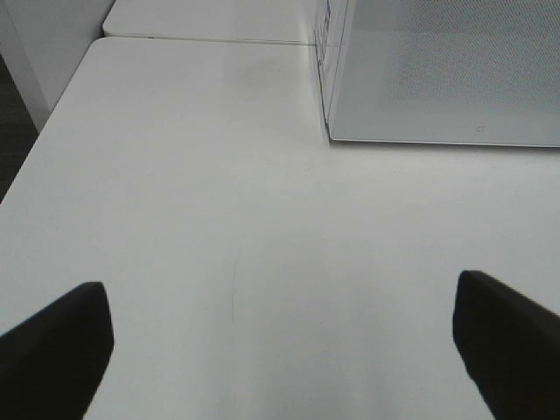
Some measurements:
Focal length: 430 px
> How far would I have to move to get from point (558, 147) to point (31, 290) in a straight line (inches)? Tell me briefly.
I'd say 24.0 inches.
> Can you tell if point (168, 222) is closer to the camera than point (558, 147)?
Yes.
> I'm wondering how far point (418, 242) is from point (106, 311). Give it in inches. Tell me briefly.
My estimate is 14.6 inches.
